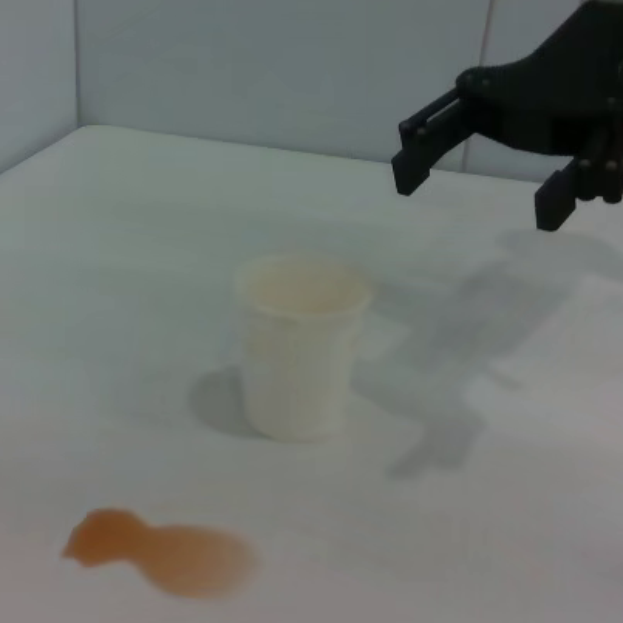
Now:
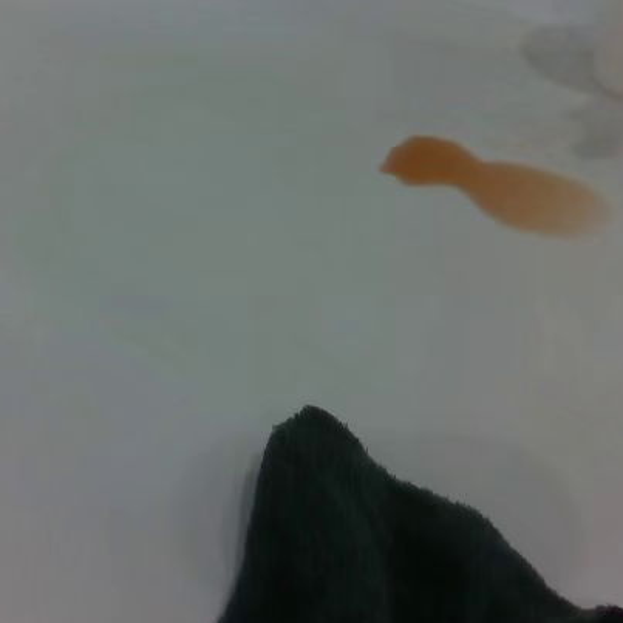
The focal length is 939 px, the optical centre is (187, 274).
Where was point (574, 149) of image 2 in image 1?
[229, 499]
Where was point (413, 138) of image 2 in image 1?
[93, 513]
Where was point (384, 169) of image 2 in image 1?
[65, 553]
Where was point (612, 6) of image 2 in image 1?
[243, 368]
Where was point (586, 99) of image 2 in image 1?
[240, 444]
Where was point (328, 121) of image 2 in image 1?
[16, 509]
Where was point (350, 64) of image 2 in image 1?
[38, 442]
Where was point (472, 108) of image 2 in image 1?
[144, 472]
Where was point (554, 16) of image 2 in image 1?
[215, 361]
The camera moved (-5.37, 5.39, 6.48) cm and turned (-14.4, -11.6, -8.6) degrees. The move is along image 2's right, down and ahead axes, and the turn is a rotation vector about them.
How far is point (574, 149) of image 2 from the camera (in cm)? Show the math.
Same point in image 1: (229, 499)
Lens distortion: small
Without the rotation = (229, 499) rotated by (14.4, 11.6, 8.6) degrees = (403, 280)
Shift in x = 403 − 574 = -171 px
Pixels from centre = 403 − 187 = 216 px
Depth = (focal length × move right − pixels from centre × move ahead) / shift = (939 × (-5.37) − 216 × 6.48) / (-171) = (-5042.43 − 1399.68) / (-171) = -6442.11 / (-171) = 37.7 cm
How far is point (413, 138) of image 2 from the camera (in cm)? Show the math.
Same point in image 1: (93, 513)
Lens distortion: small
Without the rotation = (93, 513) rotated by (14.4, 11.6, 8.6) degrees = (268, 270)
Shift in x = 268 − 413 = -145 px
Pixels from centre = 268 − 187 = 81 px
Depth = (focal length × move right − pixels from centre × move ahead) / shift = (939 × (-5.37) − 81 × 6.48) / (-145) = (-5042.43 − 524.88) / (-145) = -5567.31 / (-145) = 38.4 cm
